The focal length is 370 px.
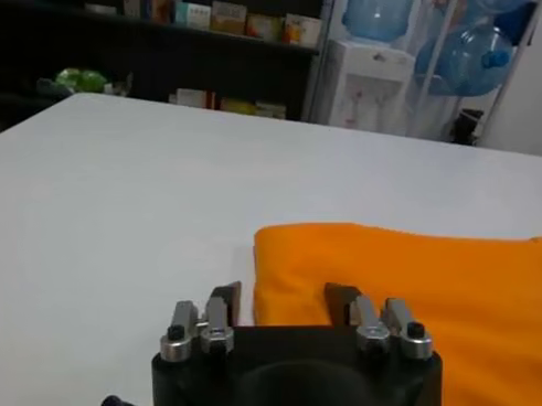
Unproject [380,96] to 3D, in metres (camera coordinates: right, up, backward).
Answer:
(0.440, 0.428, -1.482)

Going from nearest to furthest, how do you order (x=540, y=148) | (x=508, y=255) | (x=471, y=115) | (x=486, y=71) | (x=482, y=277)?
1. (x=482, y=277)
2. (x=508, y=255)
3. (x=486, y=71)
4. (x=471, y=115)
5. (x=540, y=148)

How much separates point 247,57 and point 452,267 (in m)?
1.59

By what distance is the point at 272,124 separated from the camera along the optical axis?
0.60 m

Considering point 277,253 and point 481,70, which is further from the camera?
point 481,70

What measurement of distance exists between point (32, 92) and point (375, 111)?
57.47 inches

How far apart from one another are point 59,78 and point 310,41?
1027 mm

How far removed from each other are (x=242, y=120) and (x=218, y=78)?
48.46 inches

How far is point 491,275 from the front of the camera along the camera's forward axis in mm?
289

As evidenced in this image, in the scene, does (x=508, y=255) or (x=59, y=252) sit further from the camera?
(x=508, y=255)

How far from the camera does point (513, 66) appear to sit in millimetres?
1453

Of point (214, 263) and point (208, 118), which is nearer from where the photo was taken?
point (214, 263)

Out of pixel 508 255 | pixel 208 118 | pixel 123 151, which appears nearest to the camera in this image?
pixel 508 255

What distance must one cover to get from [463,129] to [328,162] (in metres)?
1.59

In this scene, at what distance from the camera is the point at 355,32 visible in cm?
145.7

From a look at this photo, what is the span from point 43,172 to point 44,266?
150mm

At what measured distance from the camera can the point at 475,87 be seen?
56.62 inches

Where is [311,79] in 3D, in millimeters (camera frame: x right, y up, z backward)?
(187, 565, -1689)

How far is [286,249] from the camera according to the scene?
0.875 ft

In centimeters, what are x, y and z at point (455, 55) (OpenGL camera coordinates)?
(71.8, 57.3, -143.3)

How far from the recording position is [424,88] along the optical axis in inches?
60.68

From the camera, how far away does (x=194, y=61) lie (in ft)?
5.50

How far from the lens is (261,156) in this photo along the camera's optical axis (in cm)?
47.5
